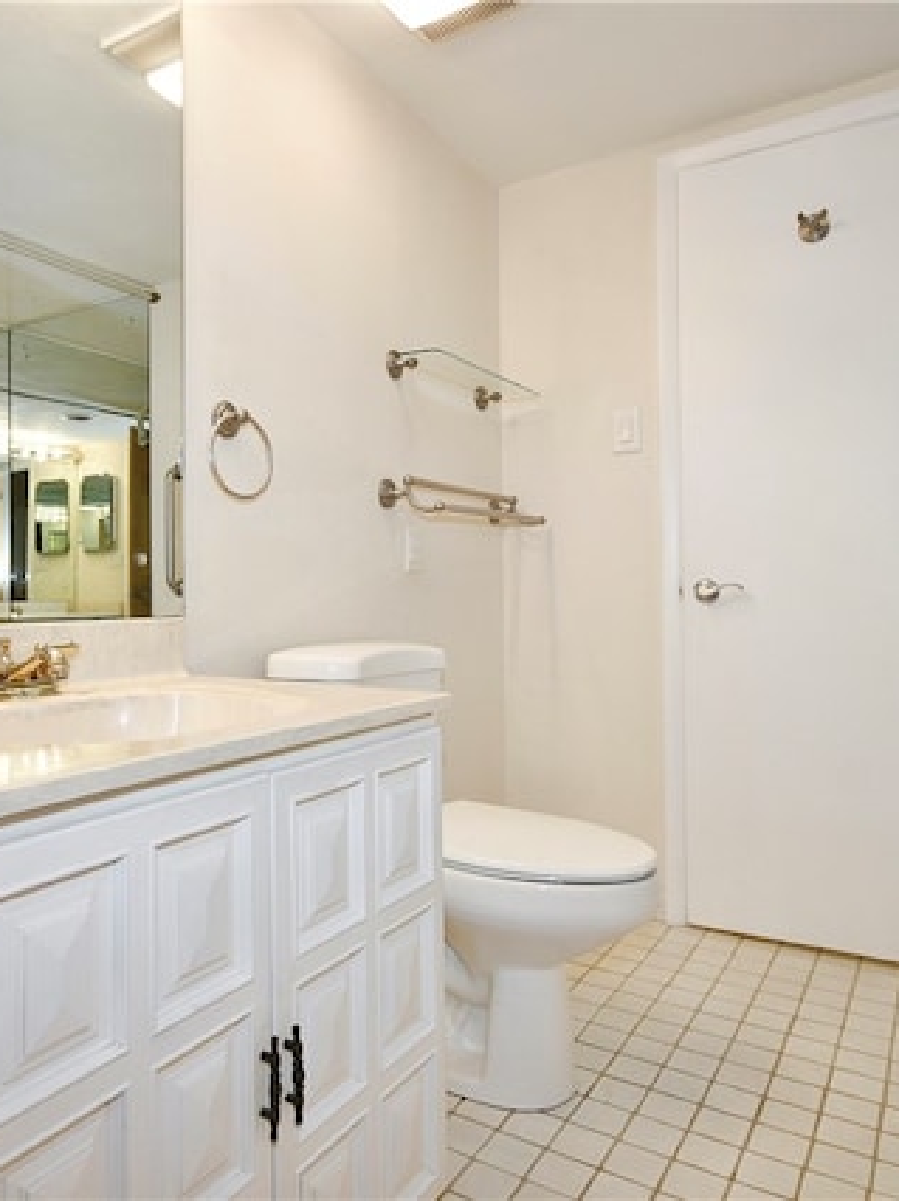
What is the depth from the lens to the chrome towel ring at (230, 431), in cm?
158.5
